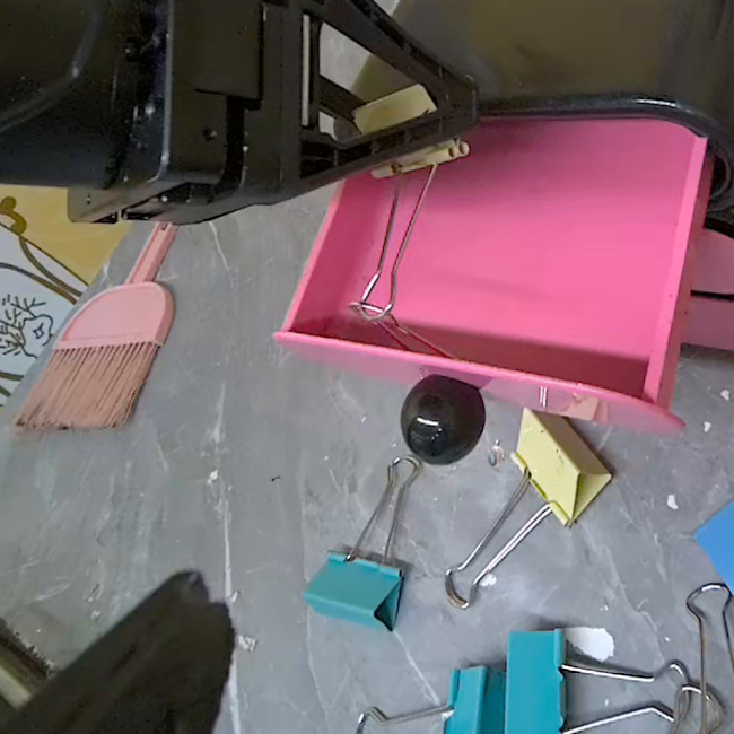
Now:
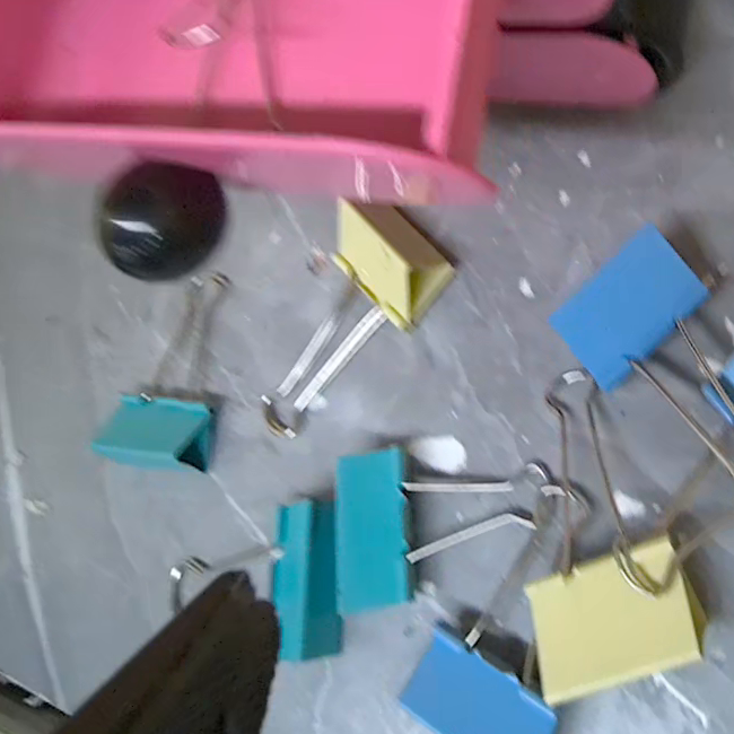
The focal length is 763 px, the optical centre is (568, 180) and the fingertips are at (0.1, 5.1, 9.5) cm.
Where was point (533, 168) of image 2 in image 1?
[684, 399]
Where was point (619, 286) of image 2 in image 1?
out of view
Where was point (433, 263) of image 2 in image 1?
[595, 471]
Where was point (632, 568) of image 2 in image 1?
out of view
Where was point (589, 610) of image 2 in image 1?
out of view
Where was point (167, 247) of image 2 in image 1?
[445, 439]
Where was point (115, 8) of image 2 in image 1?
[409, 257]
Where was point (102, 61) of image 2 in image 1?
[397, 295]
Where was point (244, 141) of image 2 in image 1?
[512, 374]
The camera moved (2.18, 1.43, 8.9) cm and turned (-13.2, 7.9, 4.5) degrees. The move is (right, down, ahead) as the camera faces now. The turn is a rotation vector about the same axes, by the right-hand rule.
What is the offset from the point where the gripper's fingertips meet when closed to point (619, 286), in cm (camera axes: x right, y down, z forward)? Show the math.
Match in image 1: out of view, so can't triangulate
Estimated depth ~ 27.7 cm
Right of the camera ~ 1.9 cm
Down from the camera ~ 3.6 cm
From the fingertips = (right, down, depth) - fingertips = (1.9, 3.6, 27.7) - (0.1, 5.1, 9.5) = (1.8, -1.5, 18.2) cm
Between the fingers? no
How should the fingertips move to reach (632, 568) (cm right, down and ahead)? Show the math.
Match in image 1: out of view, so can't triangulate
Estimated depth ~ 23.8 cm
Right of the camera ~ 2.0 cm
Down from the camera ~ 11.3 cm
From the fingertips = (right, down, depth) - fingertips = (2.0, 11.3, 23.8) - (0.1, 5.1, 9.5) = (1.9, 6.2, 14.3) cm
Between the fingers? no
